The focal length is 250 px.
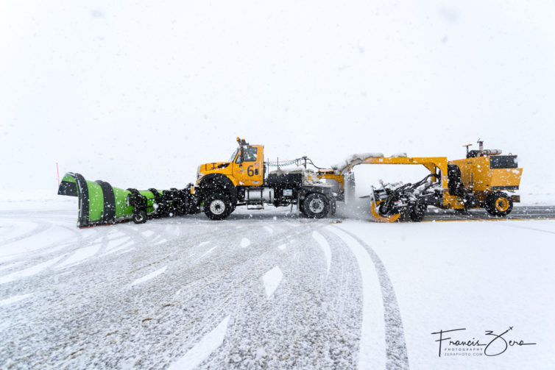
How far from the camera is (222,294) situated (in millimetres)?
2406

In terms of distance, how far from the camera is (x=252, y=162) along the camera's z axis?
9992mm

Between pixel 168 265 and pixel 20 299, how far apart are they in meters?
1.40

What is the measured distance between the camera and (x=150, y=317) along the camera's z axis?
1.98m

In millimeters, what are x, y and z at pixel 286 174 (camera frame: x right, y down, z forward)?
(367, -411, 10078)

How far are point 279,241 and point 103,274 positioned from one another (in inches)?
114

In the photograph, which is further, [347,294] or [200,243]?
[200,243]

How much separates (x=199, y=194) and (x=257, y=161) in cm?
265

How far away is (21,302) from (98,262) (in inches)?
51.7

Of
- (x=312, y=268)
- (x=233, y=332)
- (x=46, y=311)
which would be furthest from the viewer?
(x=312, y=268)

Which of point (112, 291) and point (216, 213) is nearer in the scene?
point (112, 291)

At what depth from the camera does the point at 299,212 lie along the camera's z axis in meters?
11.0

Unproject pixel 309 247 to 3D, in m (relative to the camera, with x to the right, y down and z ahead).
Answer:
(0.56, 1.09, 4.41)

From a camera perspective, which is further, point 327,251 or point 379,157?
point 379,157

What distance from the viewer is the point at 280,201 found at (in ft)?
33.4

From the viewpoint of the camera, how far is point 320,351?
4.94ft

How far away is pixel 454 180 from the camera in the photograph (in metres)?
9.58

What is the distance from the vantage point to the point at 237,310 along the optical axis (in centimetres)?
207

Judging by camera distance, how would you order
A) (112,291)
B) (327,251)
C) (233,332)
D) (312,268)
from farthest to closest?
(327,251), (312,268), (112,291), (233,332)

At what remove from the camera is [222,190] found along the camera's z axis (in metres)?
10.0

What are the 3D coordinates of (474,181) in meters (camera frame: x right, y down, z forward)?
(7.52, -0.14, 9.66)

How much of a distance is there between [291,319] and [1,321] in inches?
88.9

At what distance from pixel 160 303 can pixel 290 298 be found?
1153 mm
